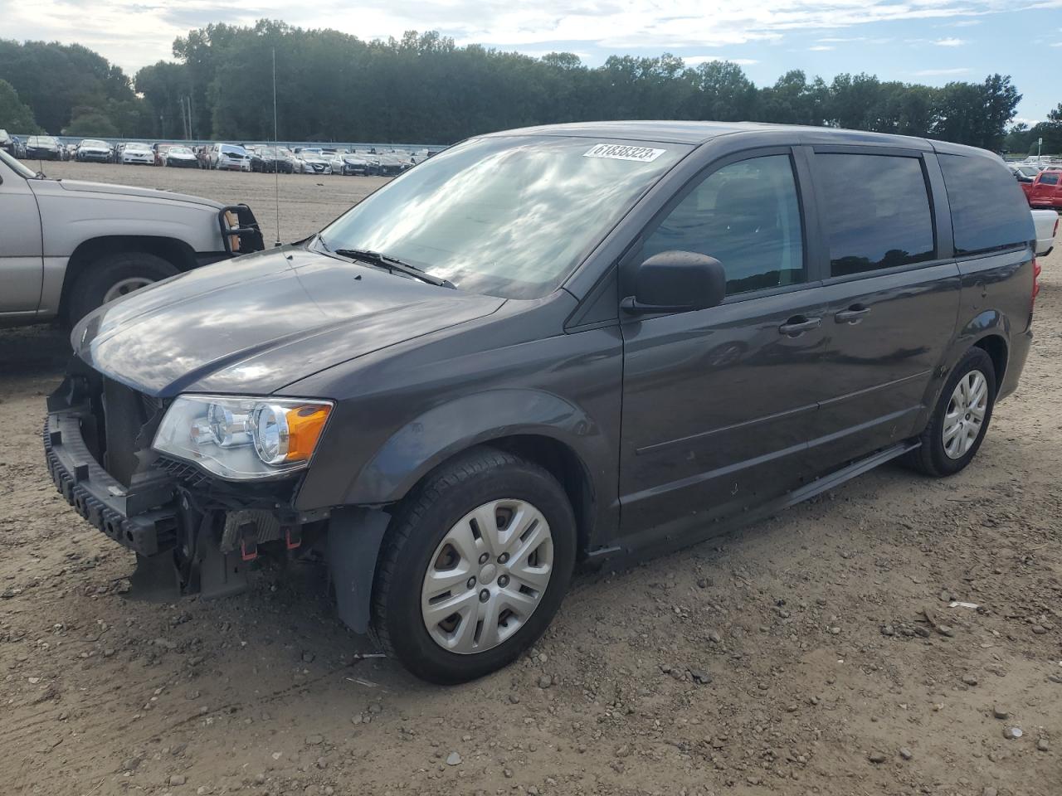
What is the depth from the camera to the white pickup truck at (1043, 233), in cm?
735.5
